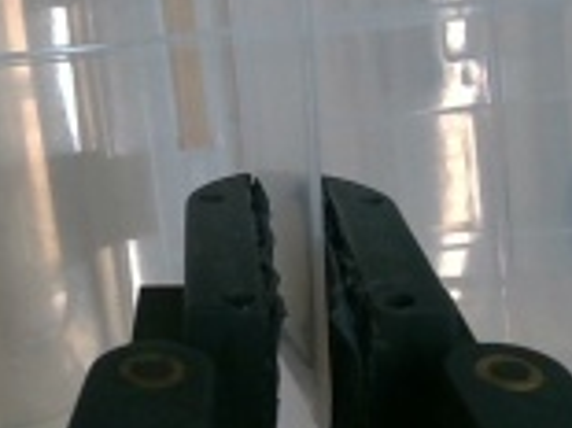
I want to know how far pixel column 101, row 178 is from the camera. Tell me briefly.

Along the camera's viewing axis, pixel column 101, row 178 is 269 mm out.

Estimate how far from the lens pixel column 1, row 215 is. Tell me briefly.

The distance between the lens and pixel column 1, row 215 is 258 mm.

Estimate the true distance between pixel column 42, row 411 and pixel column 1, row 215. Tell me briefly.

The real-world distance between pixel column 42, row 411 and pixel column 1, row 215 is approximately 69 mm.

Find the depth of pixel column 57, row 75. Tell me briefly.

From the viewpoint of this photo, pixel column 57, row 75 is 261 mm away.

Give the 3D distance separating pixel column 53, row 378 and pixel column 57, row 75. Tell me briefly.

The real-world distance between pixel column 53, row 378 and pixel column 57, row 75 is approximately 103 mm.

Find the distance between pixel column 42, row 411 and the camera. Tell me briefly.

The estimated depth of pixel column 42, row 411 from the camera is 270 mm.

How far off is pixel column 42, row 407 from whoever took this picture? Tell me briefly.

In camera coordinates, pixel column 42, row 407 has a depth of 270 mm.

